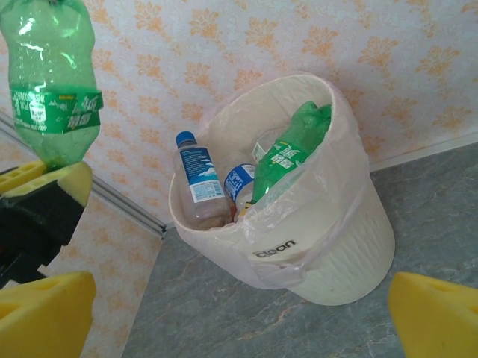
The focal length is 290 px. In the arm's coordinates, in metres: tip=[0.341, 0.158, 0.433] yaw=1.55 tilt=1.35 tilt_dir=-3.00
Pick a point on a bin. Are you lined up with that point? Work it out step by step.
Bin: at (316, 239)
Where the gripper would land if lowered straight down: below the image
Offset right in the image ≈ -0.037 m
Offset up in the image ≈ 0.144 m
Image right, in the arm's axes = (cos(yaw), sin(yaw)) = (cos(1.55), sin(1.55)) = (0.021, 1.000)
Image up, in the arm's axes = (-sin(yaw), cos(yaw)) = (-1.000, 0.021)
Move = offset right * image right + offset up * image up = -0.037 * (0.021, 1.000) + 0.144 * (-1.000, 0.021) = (-0.145, -0.034) m
Target = tip + move = (0.341, 0.158) + (-0.145, -0.034) = (0.196, 0.124) m
Length of the move = sqrt((-0.145)^2 + (-0.034)^2) = 0.149 m
Lined up (within 0.02 m)? 0.149 >= 0.02, so no
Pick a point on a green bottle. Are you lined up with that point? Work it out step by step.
Green bottle: at (57, 100)
Where the gripper would land if lowered straight down: below the image
Offset right in the image ≈ -0.122 m
Offset up in the image ≈ 0.158 m
Image right, in the arm's axes = (cos(yaw), sin(yaw)) = (cos(1.55), sin(1.55)) = (0.021, 1.000)
Image up, in the arm's axes = (-sin(yaw), cos(yaw)) = (-1.000, 0.021)
Move = offset right * image right + offset up * image up = -0.122 * (0.021, 1.000) + 0.158 * (-1.000, 0.021) = (-0.161, -0.119) m
Target = tip + move = (0.341, 0.158) + (-0.161, -0.119) = (0.180, 0.039) m
Length of the move = sqrt((-0.161)^2 + (-0.119)^2) = 0.200 m
Lined up (within 0.02 m)? 0.200 >= 0.02, so no
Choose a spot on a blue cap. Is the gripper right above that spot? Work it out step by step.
Blue cap: at (184, 137)
Where the gripper would land if lowered straight down: below the image
Offset right in the image ≈ -0.169 m
Offset up in the image ≈ 0.333 m
Image right, in the arm's axes = (cos(yaw), sin(yaw)) = (cos(1.55), sin(1.55)) = (0.021, 1.000)
Image up, in the arm's axes = (-sin(yaw), cos(yaw)) = (-1.000, 0.021)
Move = offset right * image right + offset up * image up = -0.169 * (0.021, 1.000) + 0.333 * (-1.000, 0.021) = (-0.337, -0.162) m
Target = tip + move = (0.341, 0.158) + (-0.337, -0.162) = (0.004, -0.004) m
Length of the move = sqrt((-0.337)^2 + (-0.162)^2) = 0.374 m
Lined up (within 0.02 m)? 0.374 >= 0.02, so no
